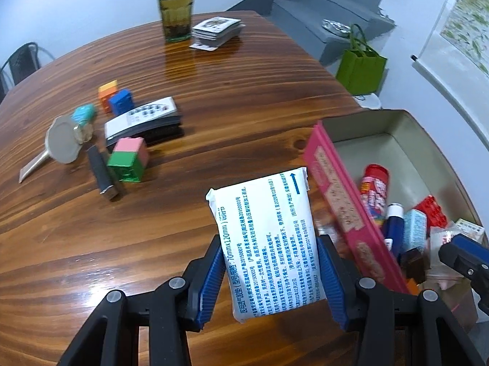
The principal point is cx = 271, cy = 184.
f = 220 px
Please provide the camera-relative position of the white packet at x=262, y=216 as an (x, y, z) triple in inches, using the convention x right, y down, z forward.
Answer: [-0.1, 0.7, 4.3]
Find the remote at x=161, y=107 in the camera frame (x right, y down, z forward) and report its coordinates in inches.
Answer: [-5.7, -4.0, 10.3]
